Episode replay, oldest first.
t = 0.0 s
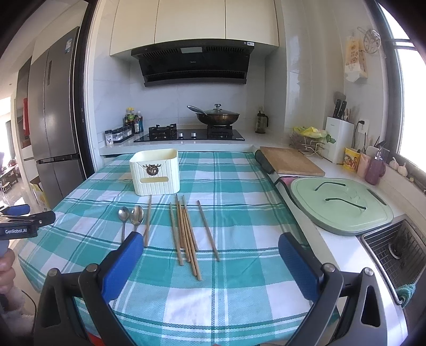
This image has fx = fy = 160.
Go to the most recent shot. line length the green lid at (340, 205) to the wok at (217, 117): 91 centimetres
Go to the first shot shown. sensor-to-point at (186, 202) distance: 51 centimetres
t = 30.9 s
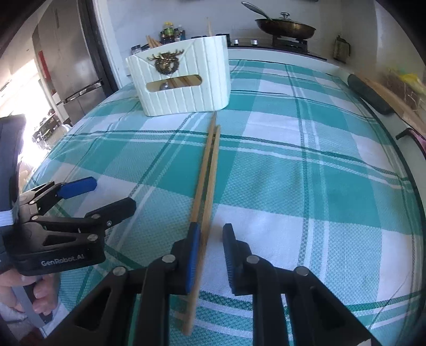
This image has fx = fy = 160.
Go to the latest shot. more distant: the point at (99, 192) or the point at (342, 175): The point at (99, 192)
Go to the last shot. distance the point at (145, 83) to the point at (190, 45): 10 centimetres
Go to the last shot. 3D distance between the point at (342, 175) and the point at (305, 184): 6 centimetres
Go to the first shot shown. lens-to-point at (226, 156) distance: 90 centimetres
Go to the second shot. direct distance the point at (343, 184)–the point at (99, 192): 29 centimetres
